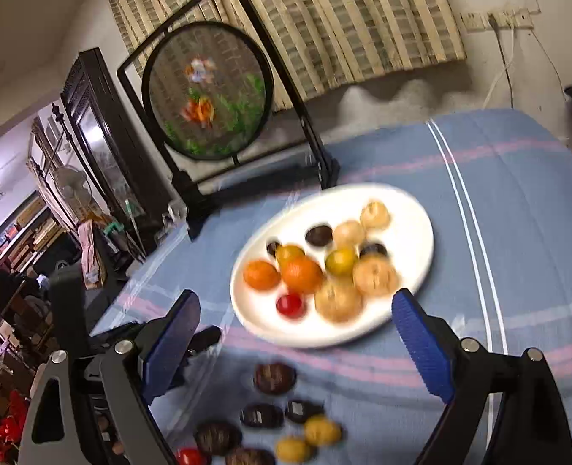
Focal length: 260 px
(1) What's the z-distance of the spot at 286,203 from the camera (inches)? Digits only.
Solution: 20.1
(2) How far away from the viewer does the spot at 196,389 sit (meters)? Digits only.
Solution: 0.257
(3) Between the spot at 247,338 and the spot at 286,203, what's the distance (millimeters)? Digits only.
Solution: 290
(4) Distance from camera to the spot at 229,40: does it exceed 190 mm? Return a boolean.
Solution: True
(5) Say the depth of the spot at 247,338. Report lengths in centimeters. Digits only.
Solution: 28.9
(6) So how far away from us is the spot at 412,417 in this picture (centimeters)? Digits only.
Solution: 14.3
